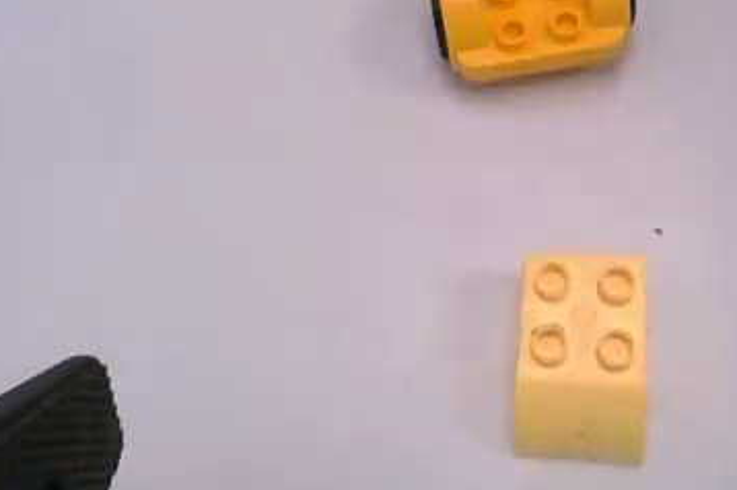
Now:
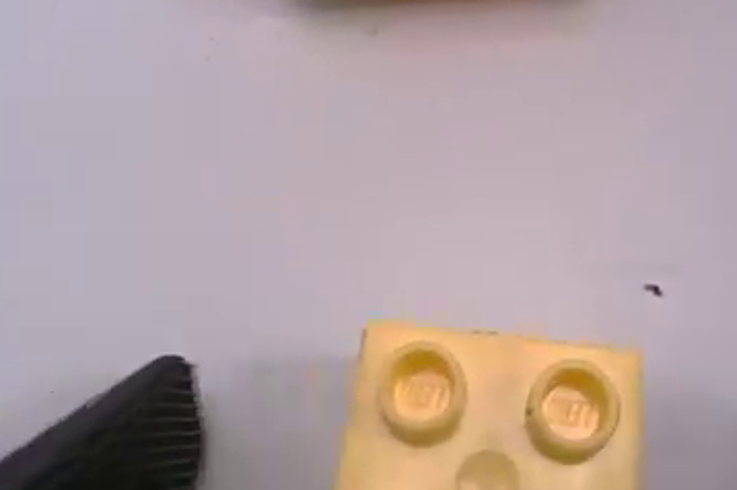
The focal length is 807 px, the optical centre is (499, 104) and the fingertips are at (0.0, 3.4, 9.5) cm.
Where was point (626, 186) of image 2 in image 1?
[642, 179]
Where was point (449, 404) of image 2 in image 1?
[563, 285]
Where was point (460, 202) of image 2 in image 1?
[556, 193]
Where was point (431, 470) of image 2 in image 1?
[559, 310]
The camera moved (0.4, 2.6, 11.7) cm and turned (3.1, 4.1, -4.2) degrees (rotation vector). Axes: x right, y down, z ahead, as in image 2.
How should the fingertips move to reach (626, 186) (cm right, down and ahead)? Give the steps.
Match in image 1: (642, 179)
Lens distortion: small
With the camera's turn undone = (642, 179) rotated by (-3.1, -4.1, 4.2) degrees = (576, 230)
Disparity in x = 576 − 626 = -50 px
Pixels from centre = 576 − 499 = 77 px
Depth = (focal length × move right − pixels from centre × move ahead) / disparity = (807 × 0.4 − 77 × 11.7) / (-50) = (322.8 − 900.9) / (-50) = -578.1 / (-50) = 11.6 cm
Right of the camera = (x − centre x) × depth / focal length = (626 − 499) × 11.6 / 807 = 1.8 cm
Down from the camera = (y − centre y) × depth / focal length = (186 − 104) × 11.6 / 807 = 1.2 cm
From the fingertips = (right, down, depth) − fingertips = (1.8, 1.2, 11.6) − (0.0, 3.4, 9.5) = (1.8, -2.2, 2.1) cm
Would the fingertips close on that exact spot? no
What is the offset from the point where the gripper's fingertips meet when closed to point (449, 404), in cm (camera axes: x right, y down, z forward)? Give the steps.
Match in image 1: (563, 285)
Lens distortion: small
With the camera's turn undone = (563, 285) rotated by (-3.1, -4.1, 4.2) degrees = (490, 333)
Disparity in y = 333 − 404 = -71 px
Pixels from centre = 333 − 104 = 229 px
Depth = (focal length × move down − pixels from centre × move ahead) / disparity = (807 × 2.6 − 229 × 11.7) / (-71) = (2098.2 − 2679.3) / (-71) = -581.1 / (-71) = 8.2 cm
Right of the camera = (x − centre x) × depth / focal length = (449 − 499) × 8.2 / 807 = -0.5 cm
Down from the camera = (y − centre y) × depth / focal length = (404 − 104) × 8.2 / 807 = 3.0 cm
From the fingertips = (right, down, depth) − fingertips = (-0.5, 3.0, 8.2) − (0.0, 3.4, 9.5) = (-0.5, -0.4, -1.3) cm
Would the fingertips close on that exact spot? yes
